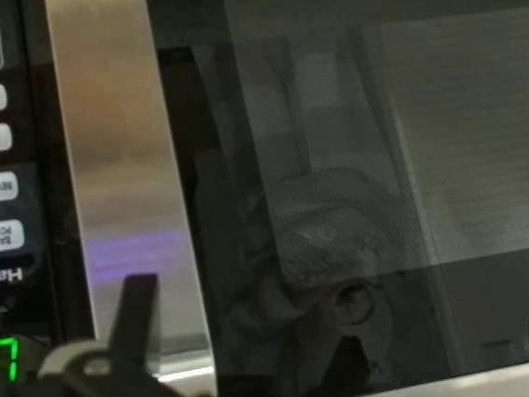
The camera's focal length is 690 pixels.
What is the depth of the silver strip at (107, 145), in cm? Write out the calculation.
True size ≈ 2.9 cm
Opposite edges: (70, 152), (169, 134)
Size in pixels = √((169 - 70)² + (152 - 134)²) = 101 px
Distance from the camera = focal length · true size / size in pixels = 690 · 2.9 / 101 = 19.8 cm
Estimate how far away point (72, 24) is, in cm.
20.6
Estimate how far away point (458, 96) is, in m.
0.256
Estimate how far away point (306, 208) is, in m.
0.235
